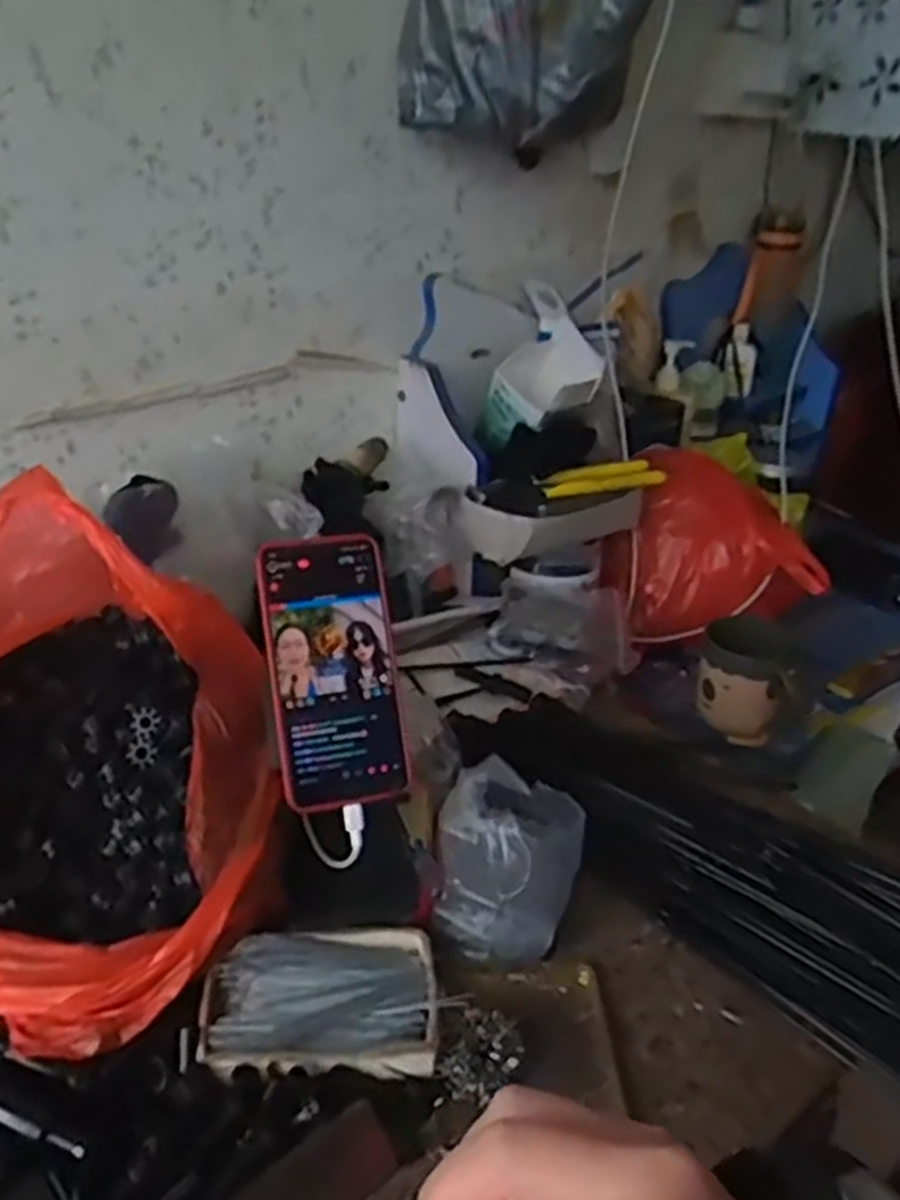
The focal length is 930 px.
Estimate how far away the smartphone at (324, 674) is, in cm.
56.8
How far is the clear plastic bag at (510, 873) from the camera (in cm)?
61.2
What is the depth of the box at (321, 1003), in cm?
52.3
